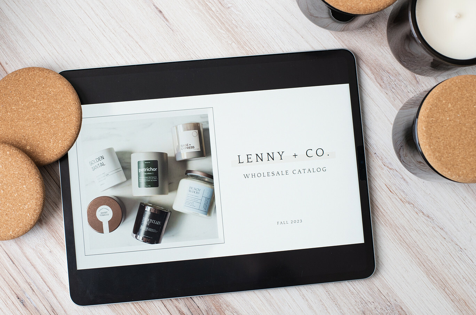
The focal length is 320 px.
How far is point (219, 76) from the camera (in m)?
0.305
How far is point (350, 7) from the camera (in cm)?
25.8
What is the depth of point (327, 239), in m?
0.303
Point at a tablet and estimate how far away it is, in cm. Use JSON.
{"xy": [216, 178], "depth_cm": 30.3}
